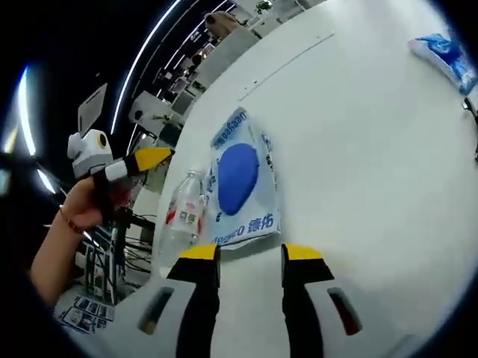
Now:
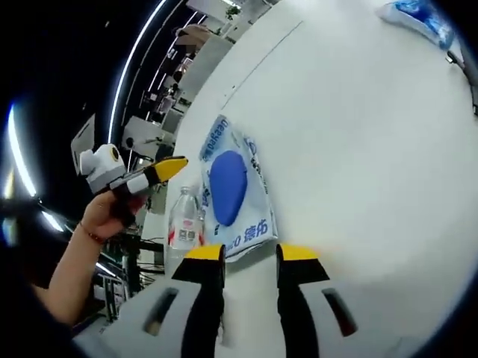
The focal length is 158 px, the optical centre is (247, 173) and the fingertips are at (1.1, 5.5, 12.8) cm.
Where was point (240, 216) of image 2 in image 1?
[245, 207]
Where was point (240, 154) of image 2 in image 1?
[255, 148]
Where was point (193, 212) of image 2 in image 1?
[197, 196]
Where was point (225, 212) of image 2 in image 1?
[231, 201]
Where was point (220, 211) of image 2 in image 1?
[225, 199]
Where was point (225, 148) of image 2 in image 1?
[240, 140]
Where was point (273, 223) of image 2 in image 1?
[278, 218]
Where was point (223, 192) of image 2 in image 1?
[231, 181]
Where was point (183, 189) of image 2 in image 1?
[190, 172]
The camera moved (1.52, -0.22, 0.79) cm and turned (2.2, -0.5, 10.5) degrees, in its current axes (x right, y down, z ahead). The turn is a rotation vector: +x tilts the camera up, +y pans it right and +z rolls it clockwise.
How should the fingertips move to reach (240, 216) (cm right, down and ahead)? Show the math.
Same point in image 1: (245, 207)
Lens distortion: too large to triangulate
Estimated depth ≈ 16.7 cm
Right of the camera ≈ -0.8 cm
Down from the camera ≈ 4.7 cm
From the fingertips = (right, down, depth) - fingertips = (-0.8, 4.7, 16.7) - (1.1, 5.5, 12.8) = (-1.9, -0.8, 3.9) cm
Is that point where the fingertips would close? no
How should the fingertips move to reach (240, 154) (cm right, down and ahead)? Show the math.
Same point in image 1: (255, 148)
Lens distortion: small
Corrected for the turn = (255, 148) rotated by (-2.2, 0.5, -10.5) degrees = (252, 153)
Shift in x = 252 - 240 = 12 px
Pixels from centre = 252 - 247 = 5 px
Depth = (focal length · move right - pixels from centre · move ahead) / shift = (158 · 1.52 - 5 · 0.79) / 12 = (240.16 - 3.95) / 12 = 236.21 / 12 = 19.7 cm
Right of the camera = (x - centre x) · depth / focal length = (240 - 247) · 19.7 / 158 = -0.9 cm
Down from the camera = (y - centre y) · depth / focal length = (154 - 173) · 19.7 / 158 = -2.4 cm
From the fingertips = (right, down, depth) - fingertips = (-0.9, -2.4, 19.7) - (1.1, 5.5, 12.8) = (-2.0, -7.9, 6.9) cm
Is that point where the fingertips would close? no
